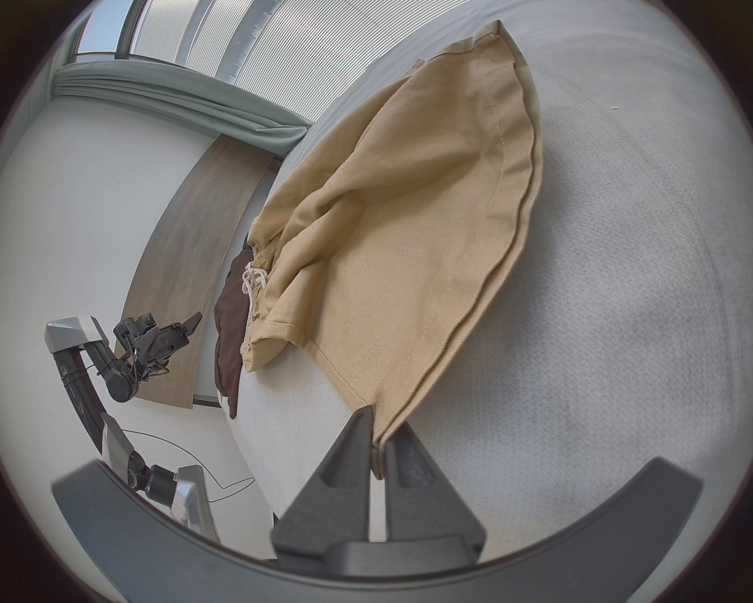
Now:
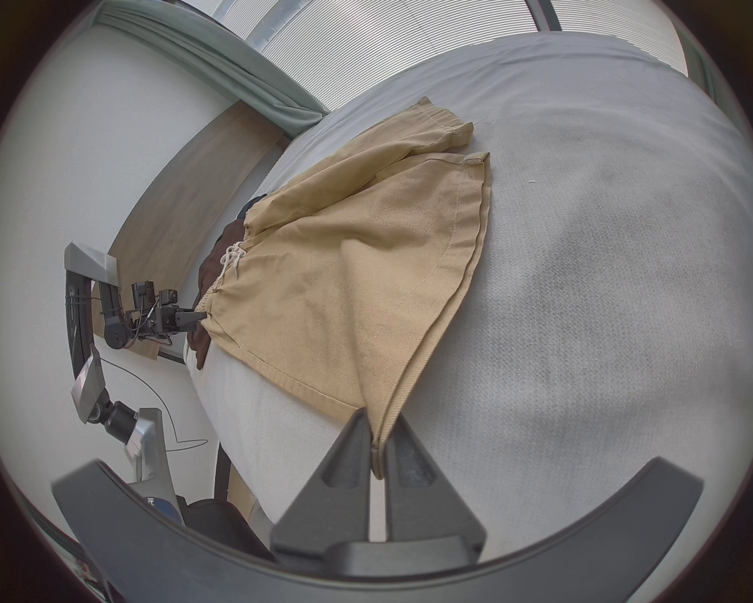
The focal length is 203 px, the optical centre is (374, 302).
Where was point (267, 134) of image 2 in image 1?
[257, 160]
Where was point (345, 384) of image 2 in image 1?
hidden
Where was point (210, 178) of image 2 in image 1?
[210, 216]
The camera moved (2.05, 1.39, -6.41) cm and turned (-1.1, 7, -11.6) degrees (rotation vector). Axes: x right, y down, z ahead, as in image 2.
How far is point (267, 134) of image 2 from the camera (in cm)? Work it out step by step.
Match in image 1: (257, 160)
Lens distortion: too large to triangulate
Depth ~ 96.8 cm
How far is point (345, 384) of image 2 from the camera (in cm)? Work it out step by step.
Match in image 1: hidden, so can't triangulate
Depth ~ 12.6 cm
